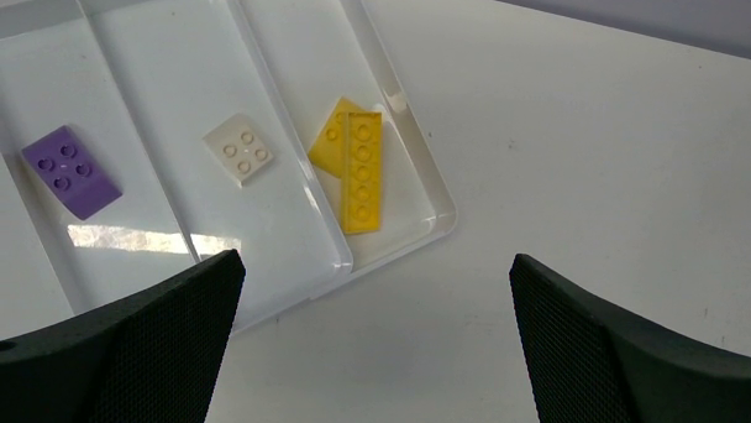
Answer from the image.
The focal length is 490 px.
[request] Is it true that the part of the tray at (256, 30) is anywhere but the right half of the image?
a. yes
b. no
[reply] a
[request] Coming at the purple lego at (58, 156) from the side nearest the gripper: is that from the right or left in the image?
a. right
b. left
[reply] a
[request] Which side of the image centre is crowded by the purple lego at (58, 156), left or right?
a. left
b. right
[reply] a
